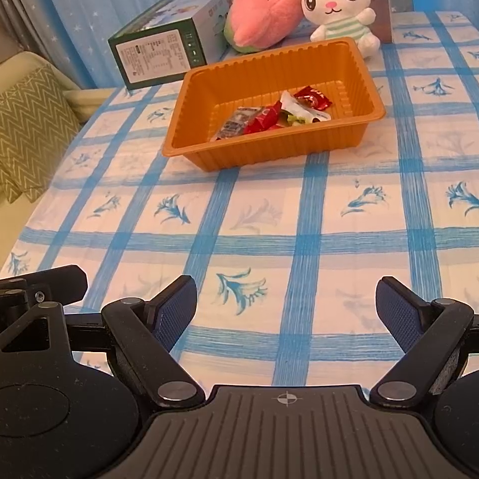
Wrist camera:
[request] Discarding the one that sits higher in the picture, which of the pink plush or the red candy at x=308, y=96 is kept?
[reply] the red candy
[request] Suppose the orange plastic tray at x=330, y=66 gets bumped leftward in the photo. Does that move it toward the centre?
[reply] yes
